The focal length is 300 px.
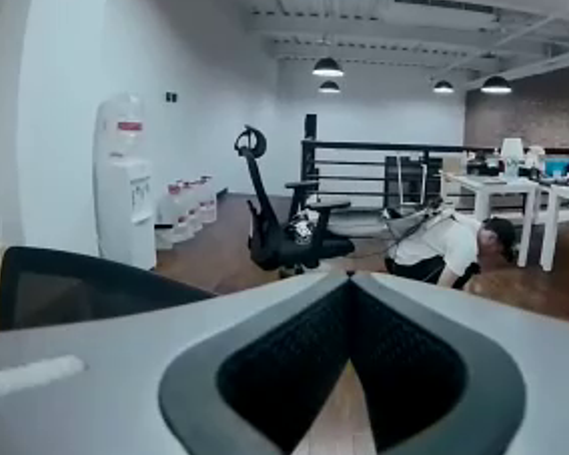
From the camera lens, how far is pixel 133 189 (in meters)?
2.09

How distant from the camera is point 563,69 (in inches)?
116.78

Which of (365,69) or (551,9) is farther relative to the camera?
(365,69)

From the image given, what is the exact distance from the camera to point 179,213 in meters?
2.94

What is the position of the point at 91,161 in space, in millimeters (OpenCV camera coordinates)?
(-1150, -315, 1702)

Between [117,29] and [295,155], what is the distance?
3.22 m

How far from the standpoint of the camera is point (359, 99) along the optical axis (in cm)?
419.5

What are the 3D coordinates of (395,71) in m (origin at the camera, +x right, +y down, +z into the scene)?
(1.653, -2.331, 3.941)

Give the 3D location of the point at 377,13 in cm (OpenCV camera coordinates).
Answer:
(124.0, -300.6, 340.9)

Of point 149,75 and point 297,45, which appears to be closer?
point 149,75

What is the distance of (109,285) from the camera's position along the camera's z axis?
0.45m

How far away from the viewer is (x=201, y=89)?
10.889 ft

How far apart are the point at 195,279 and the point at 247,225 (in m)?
1.29

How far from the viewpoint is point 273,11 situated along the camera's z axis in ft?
12.53

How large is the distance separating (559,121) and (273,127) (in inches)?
185.99

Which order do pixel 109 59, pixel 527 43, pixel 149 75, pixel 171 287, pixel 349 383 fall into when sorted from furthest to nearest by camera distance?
pixel 527 43, pixel 149 75, pixel 109 59, pixel 349 383, pixel 171 287

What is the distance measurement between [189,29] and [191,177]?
5.307 feet

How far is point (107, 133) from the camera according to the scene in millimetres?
1955

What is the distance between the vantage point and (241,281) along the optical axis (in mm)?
2417

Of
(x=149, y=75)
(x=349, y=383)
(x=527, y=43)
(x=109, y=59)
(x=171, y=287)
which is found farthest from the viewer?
(x=527, y=43)

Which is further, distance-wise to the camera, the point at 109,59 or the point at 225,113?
the point at 225,113

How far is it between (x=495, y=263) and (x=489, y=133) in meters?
2.85

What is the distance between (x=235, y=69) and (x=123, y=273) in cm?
436.8
